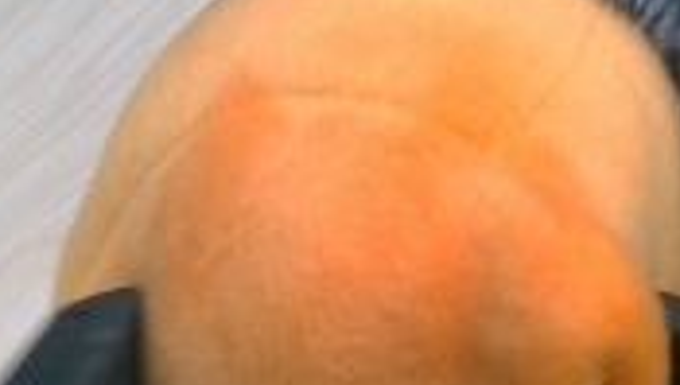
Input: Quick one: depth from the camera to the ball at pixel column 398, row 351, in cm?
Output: 7.6
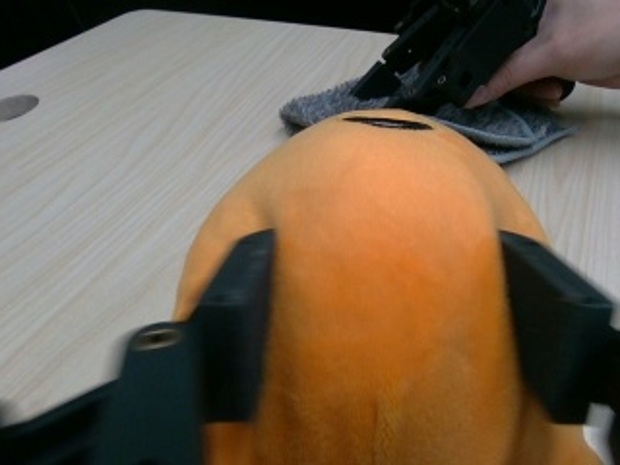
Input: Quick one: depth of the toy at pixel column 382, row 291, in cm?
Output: 8.4
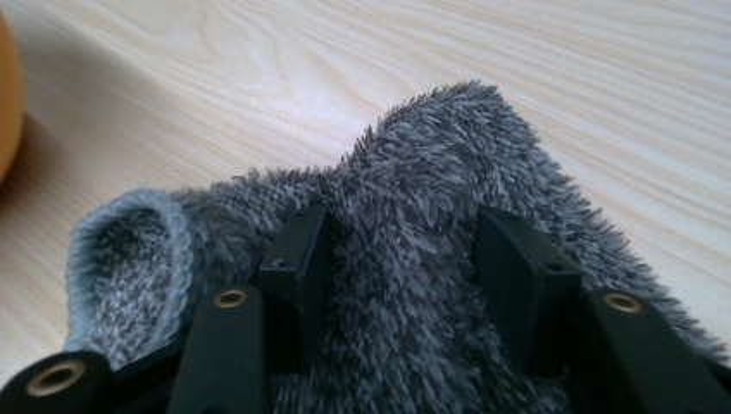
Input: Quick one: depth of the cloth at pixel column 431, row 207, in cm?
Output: 9.0
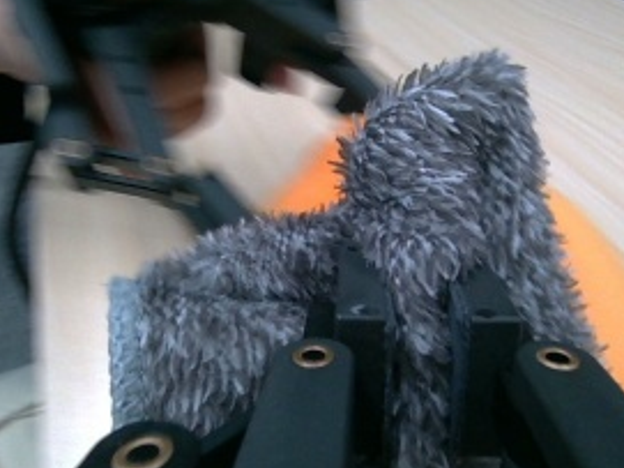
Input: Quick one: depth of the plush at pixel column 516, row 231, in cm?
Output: 9.0
